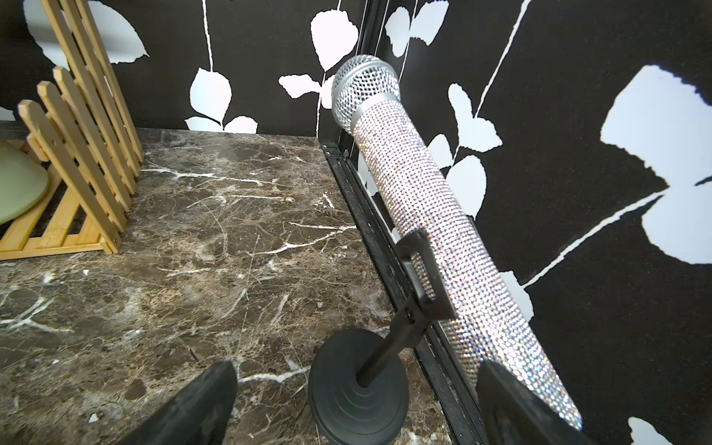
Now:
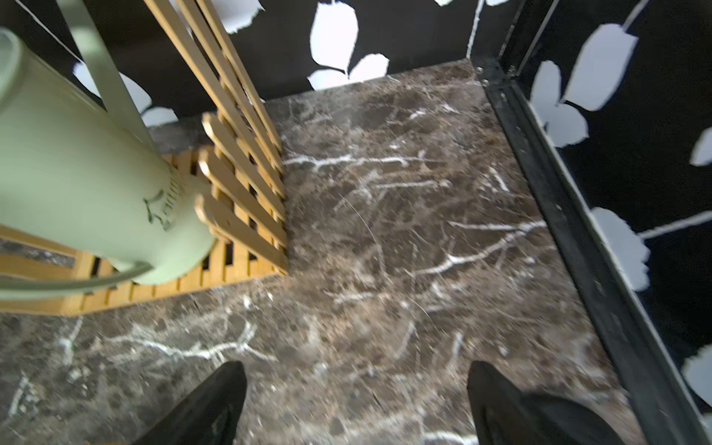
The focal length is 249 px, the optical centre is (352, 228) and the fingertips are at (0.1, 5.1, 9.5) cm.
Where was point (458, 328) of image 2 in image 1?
[286, 291]
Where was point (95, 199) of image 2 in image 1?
out of view
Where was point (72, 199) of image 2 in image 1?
out of view
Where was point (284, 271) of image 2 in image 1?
[113, 247]
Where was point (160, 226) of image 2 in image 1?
out of view
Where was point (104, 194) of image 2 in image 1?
out of view
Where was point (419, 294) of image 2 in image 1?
[255, 269]
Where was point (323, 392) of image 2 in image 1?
[129, 356]
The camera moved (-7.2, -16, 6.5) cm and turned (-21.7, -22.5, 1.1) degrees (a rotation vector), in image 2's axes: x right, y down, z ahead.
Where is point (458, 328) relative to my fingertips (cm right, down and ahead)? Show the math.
Match in image 1: (286, 291)
Lens distortion: small
Corrected for the turn = (286, 291) rotated by (21.7, 22.5, -1.1) degrees = (387, 194)
Shift in y = 194 - 328 = -134 px
Pixels from centre = 194 - 228 = -34 px
Depth = (focal length × move down - pixels from centre × move ahead) / shift = (249 × (-16) - (-34) × 6.5) / (-134) = (-3984 - (-221)) / (-134) = -3763 / (-134) = 28.1 cm
Right of the camera ≈ 11.9 cm
Down from the camera ≈ 10.5 cm
Offset = (right, down, depth) - fingertips = (11.9, 10.5, 28.1) - (0.1, 5.1, 9.5) = (11.8, 5.4, 18.6) cm
Between the fingers? no
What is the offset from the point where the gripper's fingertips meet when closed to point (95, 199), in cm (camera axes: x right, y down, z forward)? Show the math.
Match in image 1: out of view, so can't triangulate
Estimated depth ≈ 20.6 cm
Right of the camera = (x - centre x) × depth / focal length = (95 - 352) × 20.6 / 249 = -21.3 cm
Down from the camera = (y - centre y) × depth / focal length = (199 - 228) × 20.6 / 249 = -2.4 cm
Offset = (right, down, depth) - fingertips = (-21.3, -2.4, 20.6) - (0.1, 5.1, 9.5) = (-21.4, -7.5, 11.1) cm
Between the fingers? no
